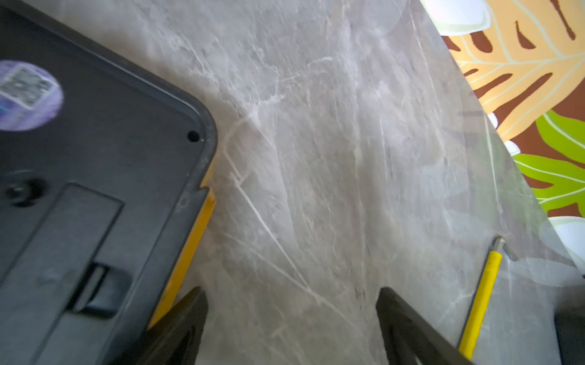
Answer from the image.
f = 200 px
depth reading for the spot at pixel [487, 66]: 26.5 cm
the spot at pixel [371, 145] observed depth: 17.6 cm
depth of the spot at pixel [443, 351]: 6.1 cm
